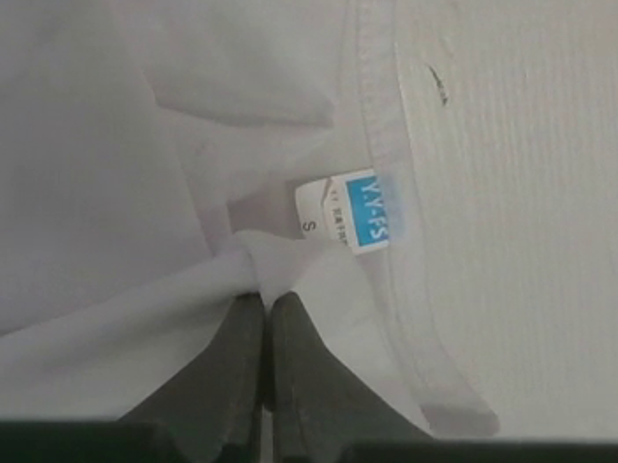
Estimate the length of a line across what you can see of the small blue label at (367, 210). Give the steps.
Actual span ≈ 2.2 cm
Edge pixels: (361, 179), (375, 244)
Span in pixels = sqrt((375 - 361)^2 + (244 - 179)^2) = 66 px
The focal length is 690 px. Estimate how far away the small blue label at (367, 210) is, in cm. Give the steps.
Depth = focal length * actual span / span in pixels = 690 * 2.2 / 66 = 23.0 cm
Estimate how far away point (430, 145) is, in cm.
21.8
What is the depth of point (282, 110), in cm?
20.4
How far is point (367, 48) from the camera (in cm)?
20.7
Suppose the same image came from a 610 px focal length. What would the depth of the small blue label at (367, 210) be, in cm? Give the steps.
Depth = focal length * actual span / span in pixels = 610 * 2.2 / 66 = 20.3 cm
